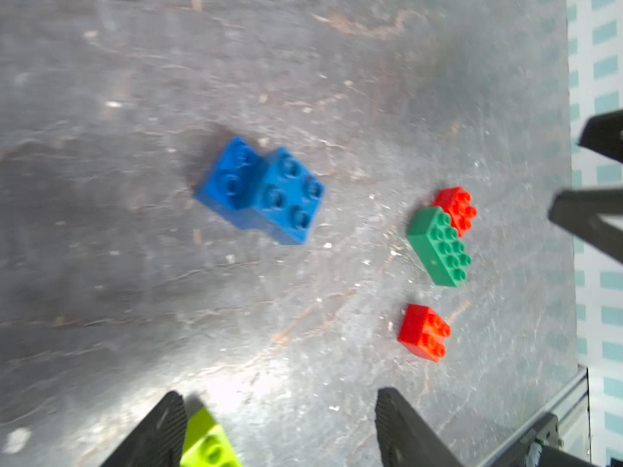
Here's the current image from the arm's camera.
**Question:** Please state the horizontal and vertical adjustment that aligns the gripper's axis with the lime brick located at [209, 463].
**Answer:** 1.2 inches left; 1.9 inches down

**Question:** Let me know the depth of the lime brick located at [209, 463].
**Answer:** 5.0 inches

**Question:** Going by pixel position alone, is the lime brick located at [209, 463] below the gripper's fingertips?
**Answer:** yes

